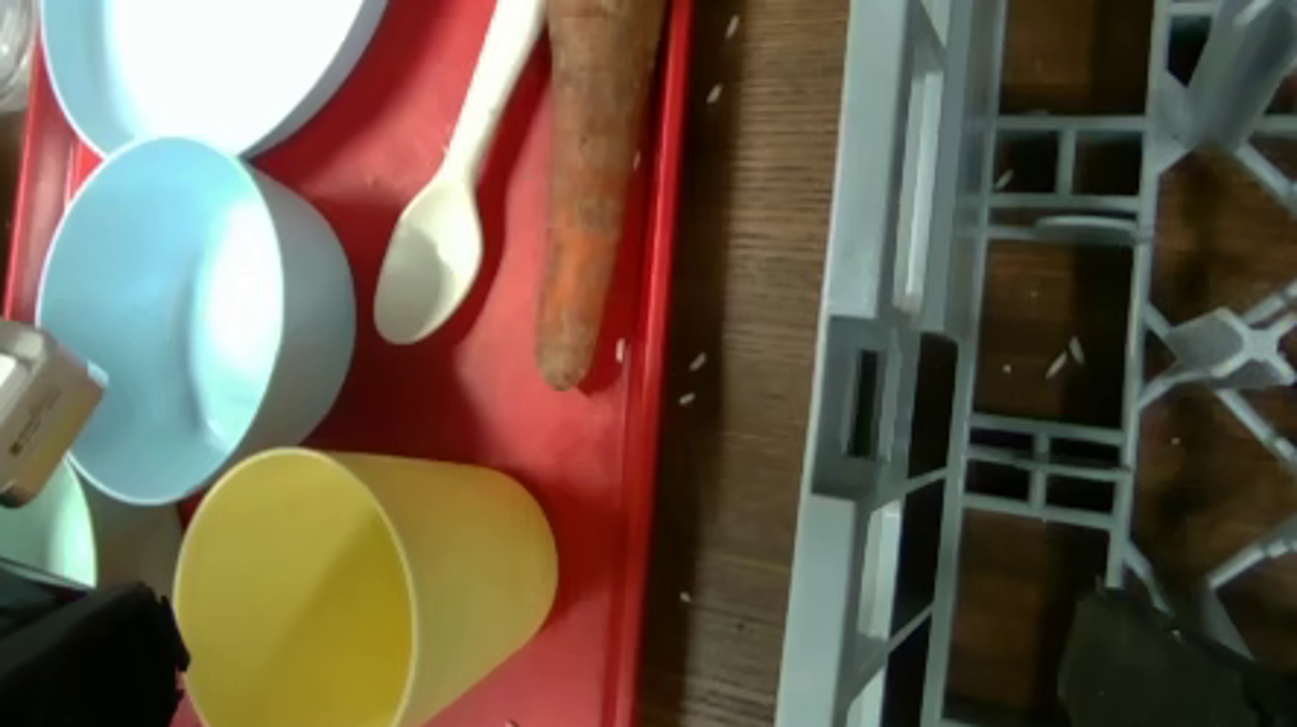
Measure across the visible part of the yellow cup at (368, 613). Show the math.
Physical size ≈ 7.3 cm
Endpoints: (250, 459), (441, 707)
Size in the image = √((441 − 250)² + (707 − 459)²) = 313 px
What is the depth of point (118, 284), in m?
0.337
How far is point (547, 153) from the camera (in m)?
0.298
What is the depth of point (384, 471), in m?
0.230
